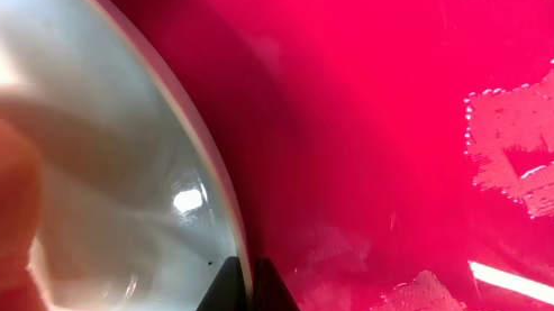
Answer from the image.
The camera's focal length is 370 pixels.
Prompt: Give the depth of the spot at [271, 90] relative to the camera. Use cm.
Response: 7.9 centimetres.

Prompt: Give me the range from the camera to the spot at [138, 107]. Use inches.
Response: 3.3 inches.

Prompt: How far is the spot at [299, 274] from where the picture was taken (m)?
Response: 0.099 metres.

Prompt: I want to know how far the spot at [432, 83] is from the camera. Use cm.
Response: 7.1 centimetres.

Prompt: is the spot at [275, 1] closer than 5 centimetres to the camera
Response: No.

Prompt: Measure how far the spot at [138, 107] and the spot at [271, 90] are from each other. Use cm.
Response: 3.2 centimetres.

